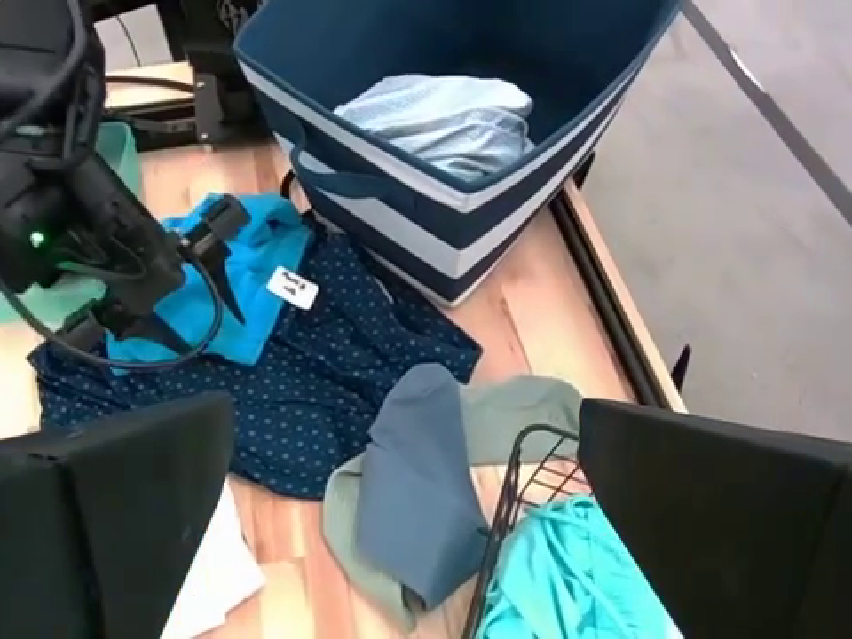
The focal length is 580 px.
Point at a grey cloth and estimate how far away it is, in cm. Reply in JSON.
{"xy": [531, 400], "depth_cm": 58.0}
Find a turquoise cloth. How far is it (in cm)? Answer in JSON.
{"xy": [570, 588], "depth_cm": 41.8}
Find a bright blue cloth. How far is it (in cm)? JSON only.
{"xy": [270, 242], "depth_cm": 64.3}
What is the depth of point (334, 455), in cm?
55.2
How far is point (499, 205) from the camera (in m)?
0.456
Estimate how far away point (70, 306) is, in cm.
62.9
